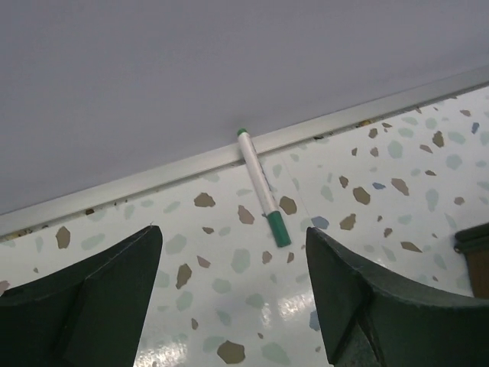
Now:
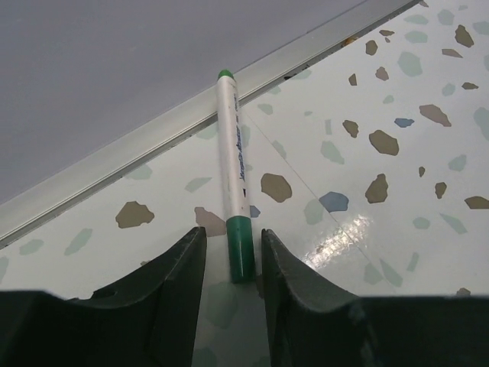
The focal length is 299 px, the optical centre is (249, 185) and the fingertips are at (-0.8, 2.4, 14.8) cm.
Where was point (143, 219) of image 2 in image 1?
[209, 204]
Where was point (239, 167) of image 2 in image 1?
[269, 189]
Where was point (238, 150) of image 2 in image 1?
[267, 179]
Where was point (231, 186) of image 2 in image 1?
[267, 196]
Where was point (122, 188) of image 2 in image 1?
[200, 184]
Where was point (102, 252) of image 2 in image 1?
[183, 216]
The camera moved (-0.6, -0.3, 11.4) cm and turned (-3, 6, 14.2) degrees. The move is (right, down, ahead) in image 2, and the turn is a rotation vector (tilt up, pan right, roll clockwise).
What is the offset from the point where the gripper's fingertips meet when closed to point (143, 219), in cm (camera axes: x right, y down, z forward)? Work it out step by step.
Same point in image 1: (209, 204)
Lens distortion: small
Corrected for the turn = (209, 204) rotated by (3, -6, -14.2) degrees = (181, 202)
Disparity in x = 181 − 143 = 38 px
Pixels from centre = 181 − 249 = -68 px
Depth = (focal length × move right − pixels from centre × move ahead) ÷ disparity = (299 × (-0.6) − (-68) × 11.4) ÷ 38 = (-179.4 − (-775.2)) ÷ 38 = 595.8 ÷ 38 = 15.7 cm
Right of the camera = (x − centre x) × depth ÷ focal length = (143 − 249) × 15.7 ÷ 299 = -5.6 cm
Down from the camera = (y − centre y) × depth ÷ focal length = (219 − 185) × 15.7 ÷ 299 = 1.8 cm
From the fingertips = (right, down, depth) − fingertips = (-5.6, 1.8, 15.7) − (-0.8, 2.4, 14.8) = (-4.8, -0.6, 0.9) cm
Between the fingers? maybe
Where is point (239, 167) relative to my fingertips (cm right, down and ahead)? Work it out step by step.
Same point in image 1: (269, 189)
Lens distortion: small
Corrected for the turn = (269, 189) rotated by (3, -6, -14.2) degrees = (236, 172)
Disparity in y = 172 − 167 = 5 px, too small to triangulate
Depth ≈ 16.1 cm
Right of the camera = (x − centre x) × depth ÷ focal length = (239 − 249) × 16.1 ÷ 299 = -0.5 cm
Down from the camera = (y − centre y) × depth ÷ focal length = (167 − 185) × 16.1 ÷ 299 = -1.0 cm
From the fingertips = (right, down, depth) − fingertips = (-0.5, -1.0, 16.1) − (-0.8, 2.4, 14.8) = (0.3, -3.4, 1.3) cm
Between the fingers? no
